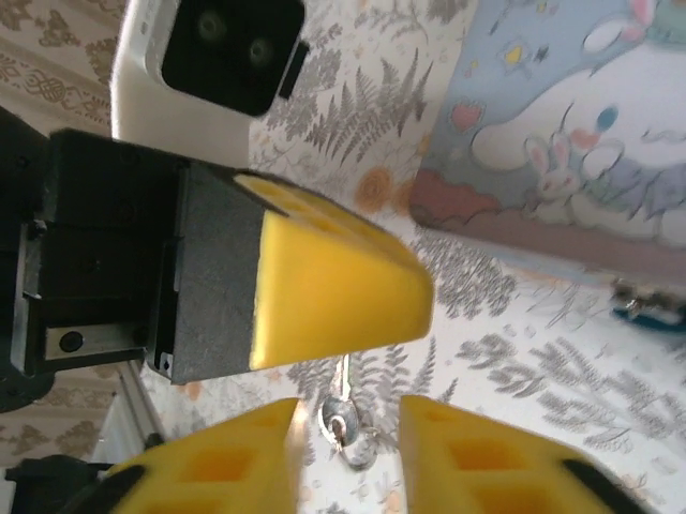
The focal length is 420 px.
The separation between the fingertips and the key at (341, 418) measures 8.0 in.
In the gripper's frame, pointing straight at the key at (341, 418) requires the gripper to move down.
